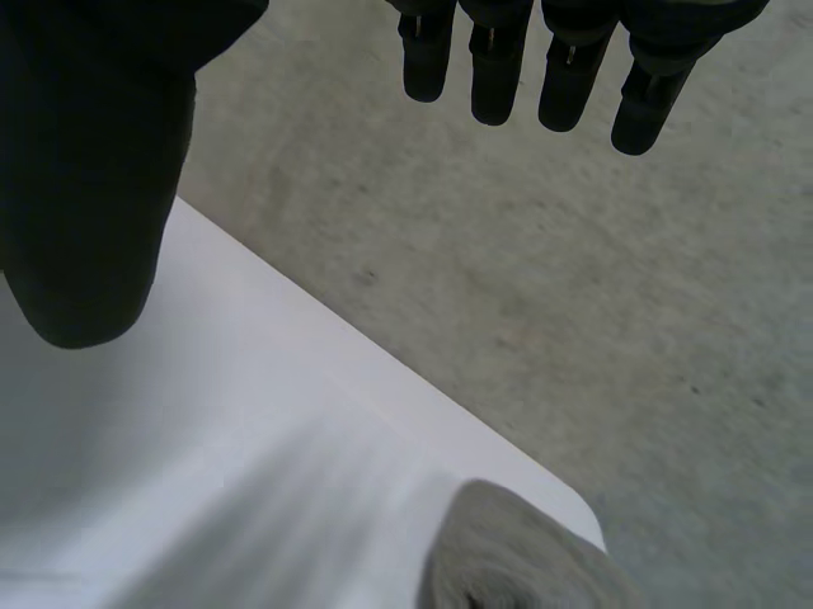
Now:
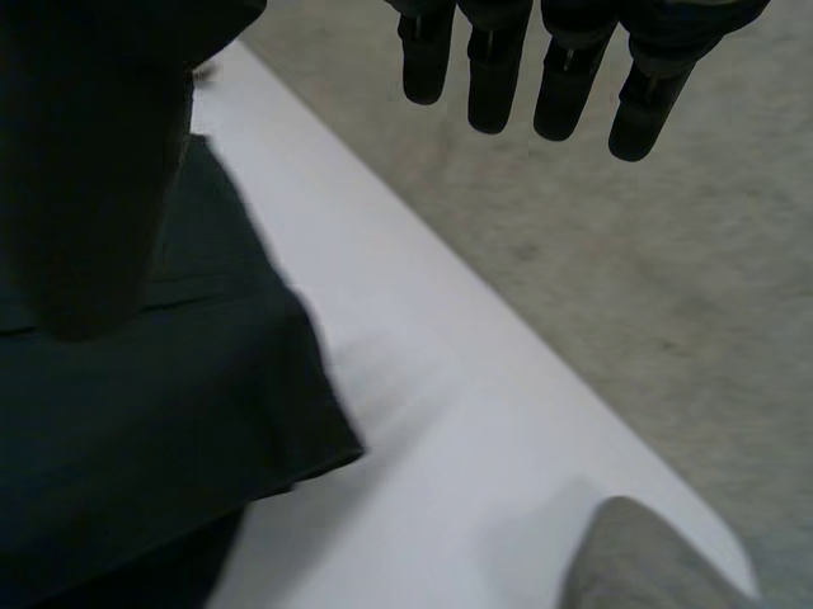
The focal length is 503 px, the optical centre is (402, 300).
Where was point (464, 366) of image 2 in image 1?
[316, 389]
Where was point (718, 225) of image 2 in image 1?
[521, 233]
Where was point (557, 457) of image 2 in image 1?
[414, 458]
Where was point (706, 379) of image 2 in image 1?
[537, 367]
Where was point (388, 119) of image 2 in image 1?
[220, 168]
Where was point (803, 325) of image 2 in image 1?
[598, 307]
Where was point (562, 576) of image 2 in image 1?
[424, 561]
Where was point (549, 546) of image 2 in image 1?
[410, 537]
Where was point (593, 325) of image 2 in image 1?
[438, 335]
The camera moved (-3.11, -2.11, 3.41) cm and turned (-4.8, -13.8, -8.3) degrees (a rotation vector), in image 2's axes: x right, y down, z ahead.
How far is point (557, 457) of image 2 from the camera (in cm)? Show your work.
Same point in image 1: (414, 458)
Lens distortion: small
Without the rotation = (414, 458) rotated by (4.8, 13.8, 8.3) degrees = (516, 426)
Disparity in x = 516 - 557 = -41 px
Pixels from centre = 516 - 402 = 114 px
Depth = (focal length × move right - pixels from centre × move ahead) / disparity = (503 × (-3.11) - 114 × 3.41) / (-41) = (-1564.33 - 388.74) / (-41) = -1953.07 / (-41) = 47.6 cm
